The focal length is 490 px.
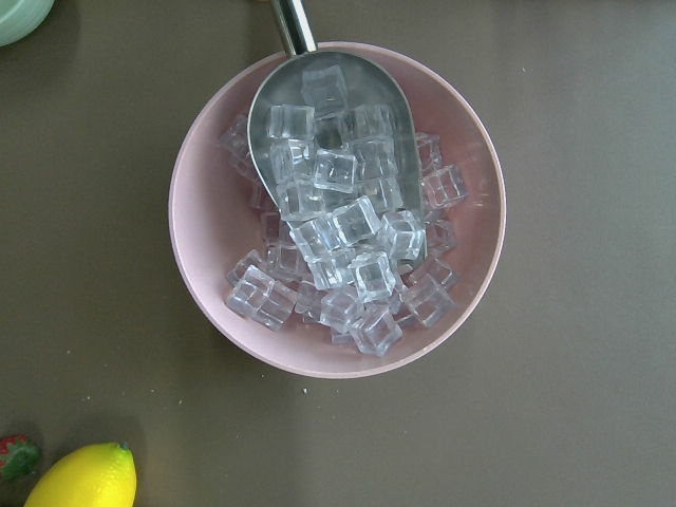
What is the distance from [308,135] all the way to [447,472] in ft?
0.903

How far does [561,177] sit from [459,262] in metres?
0.127

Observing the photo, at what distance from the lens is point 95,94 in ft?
1.288

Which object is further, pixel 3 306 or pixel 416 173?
pixel 3 306

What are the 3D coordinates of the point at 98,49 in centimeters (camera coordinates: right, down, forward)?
(-19.4, -16.4, 39.4)

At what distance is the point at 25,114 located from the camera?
393 mm

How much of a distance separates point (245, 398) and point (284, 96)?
0.758ft

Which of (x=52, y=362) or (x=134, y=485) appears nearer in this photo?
(x=134, y=485)

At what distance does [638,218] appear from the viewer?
381 mm

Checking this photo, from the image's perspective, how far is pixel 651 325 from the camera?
0.379 m

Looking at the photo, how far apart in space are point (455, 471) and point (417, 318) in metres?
0.151

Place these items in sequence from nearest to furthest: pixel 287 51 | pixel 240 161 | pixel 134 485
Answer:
1. pixel 287 51
2. pixel 240 161
3. pixel 134 485

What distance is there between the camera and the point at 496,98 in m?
0.386

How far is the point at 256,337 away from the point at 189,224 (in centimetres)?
8.2

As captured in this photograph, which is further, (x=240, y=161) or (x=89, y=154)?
(x=89, y=154)

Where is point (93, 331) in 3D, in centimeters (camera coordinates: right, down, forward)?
(-19.5, 6.3, 38.7)

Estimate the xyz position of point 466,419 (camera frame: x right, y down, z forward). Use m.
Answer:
(0.099, 0.131, 0.380)

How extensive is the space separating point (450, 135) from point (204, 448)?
0.298 m

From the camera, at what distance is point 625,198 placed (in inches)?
15.03

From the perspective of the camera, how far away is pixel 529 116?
1.263 feet

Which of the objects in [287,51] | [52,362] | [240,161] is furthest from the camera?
[52,362]

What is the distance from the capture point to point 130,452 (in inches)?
14.43

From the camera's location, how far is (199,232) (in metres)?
0.313
